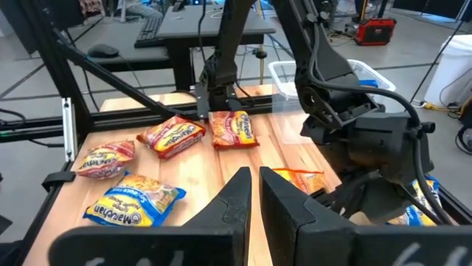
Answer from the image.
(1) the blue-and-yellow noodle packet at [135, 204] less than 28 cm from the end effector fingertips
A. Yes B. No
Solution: B. No
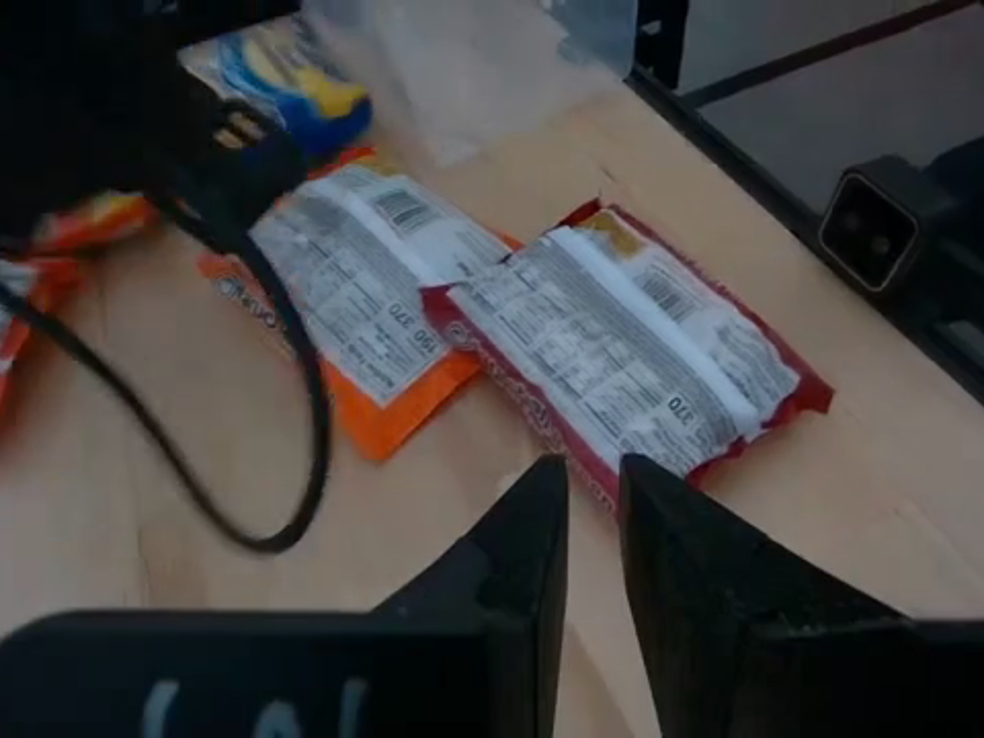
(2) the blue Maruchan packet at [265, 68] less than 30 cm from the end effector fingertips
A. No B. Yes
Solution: A. No
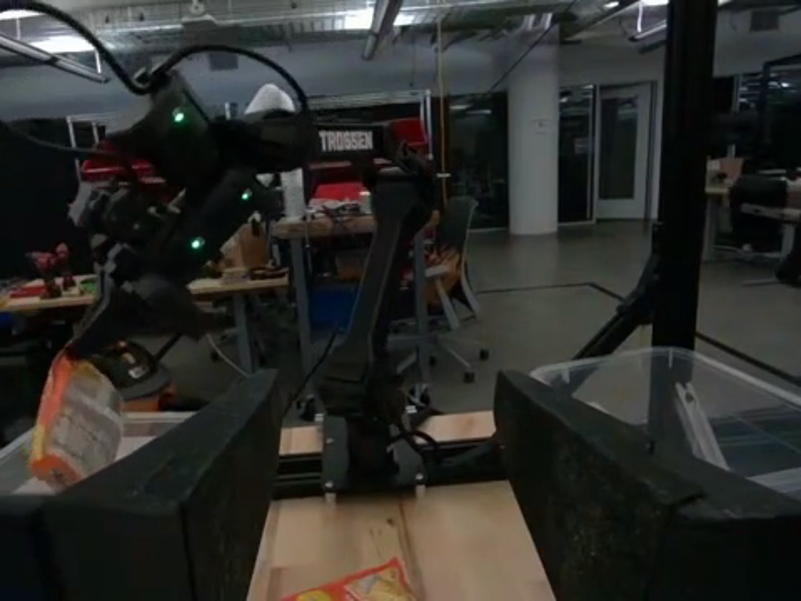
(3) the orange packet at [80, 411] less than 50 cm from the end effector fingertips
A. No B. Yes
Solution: B. Yes
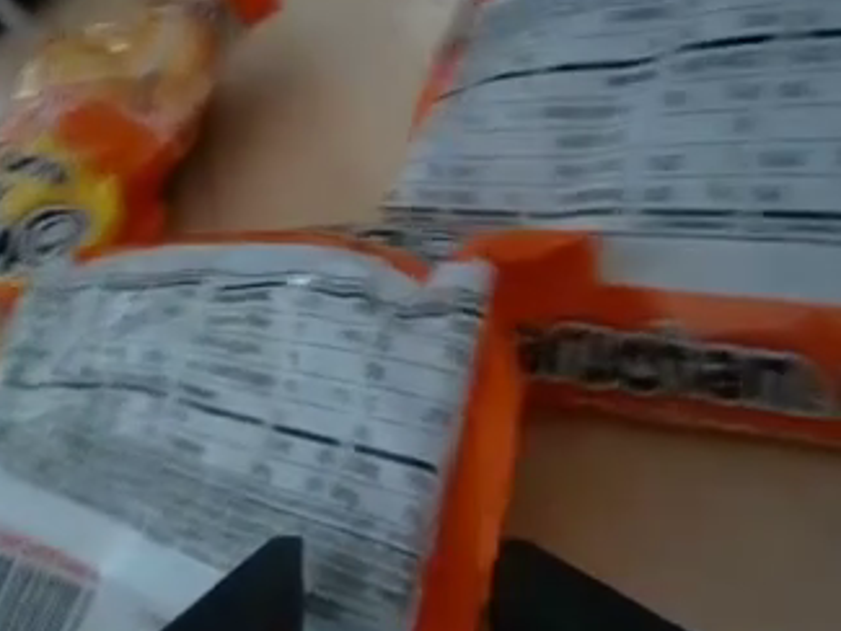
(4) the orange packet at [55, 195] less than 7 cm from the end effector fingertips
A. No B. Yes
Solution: A. No
